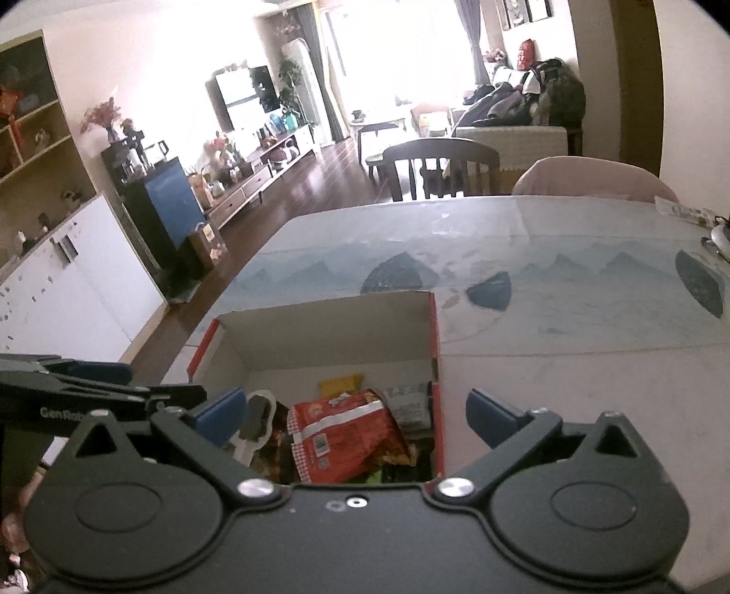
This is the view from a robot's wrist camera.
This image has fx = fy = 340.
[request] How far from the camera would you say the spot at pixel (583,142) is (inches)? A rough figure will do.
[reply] The spot at pixel (583,142) sits about 65 inches away.
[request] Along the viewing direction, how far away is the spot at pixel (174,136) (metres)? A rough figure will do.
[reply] It's 2.47 metres away.
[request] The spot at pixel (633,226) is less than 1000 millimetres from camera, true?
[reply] Yes
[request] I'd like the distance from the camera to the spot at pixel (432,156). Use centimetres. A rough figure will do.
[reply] It's about 113 centimetres away.
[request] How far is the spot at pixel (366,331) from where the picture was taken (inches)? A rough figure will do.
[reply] About 15 inches.
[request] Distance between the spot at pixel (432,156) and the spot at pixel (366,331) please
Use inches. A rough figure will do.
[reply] 39 inches
